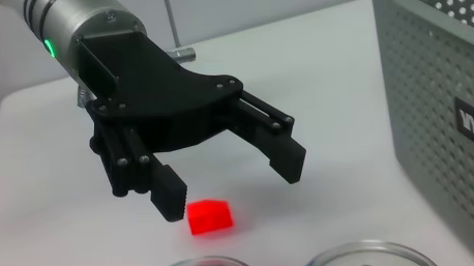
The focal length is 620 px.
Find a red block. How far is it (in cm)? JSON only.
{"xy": [209, 215], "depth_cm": 46.7}
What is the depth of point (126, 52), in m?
0.415
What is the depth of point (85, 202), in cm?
54.7
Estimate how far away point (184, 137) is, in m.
0.369
